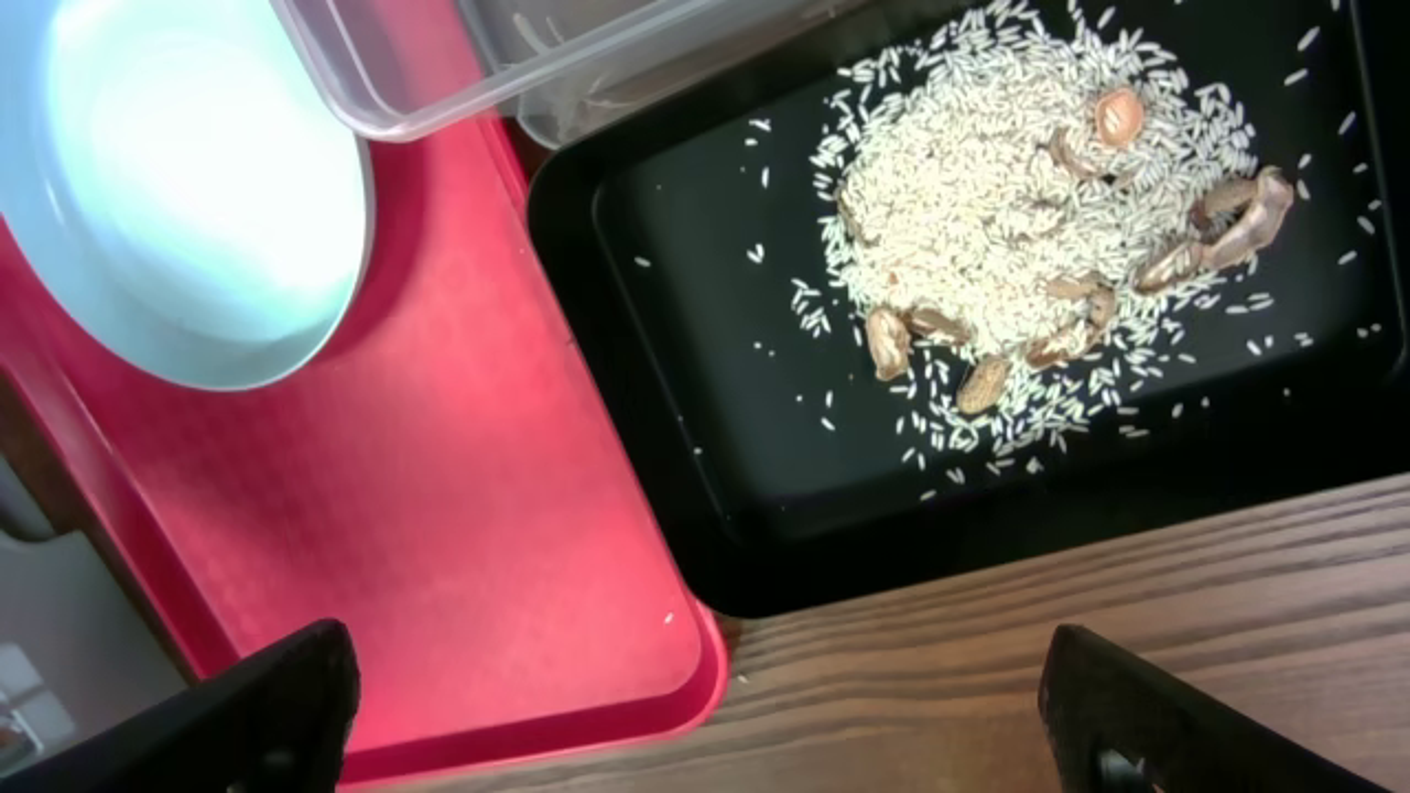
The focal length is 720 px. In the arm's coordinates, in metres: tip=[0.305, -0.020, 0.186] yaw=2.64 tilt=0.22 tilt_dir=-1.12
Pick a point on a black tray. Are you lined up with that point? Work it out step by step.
Black tray: at (800, 527)
Where the gripper would land: (791, 339)
Offset right in the picture: about 0.007 m
Offset up in the picture: about -0.081 m
Picture right, in the arm's axes = (cos(yaw), sin(yaw)) = (cos(2.64), sin(2.64)) = (-0.877, 0.481)
Picture up, in the arm's axes = (-sin(yaw), cos(yaw)) = (-0.481, -0.877)
Move = offset right * picture right + offset up * picture up = 0.007 * (-0.877, 0.481) + (-0.081) * (-0.481, -0.877) = (0.033, 0.074) m
New position = tip + move = (0.305, -0.020) + (0.033, 0.074) = (0.338, 0.054) m
Distance to move = sqrt(0.033^2 + 0.074^2) = 0.081 m
Lined up (within 0.02 m)? 0.081 >= 0.02, so no
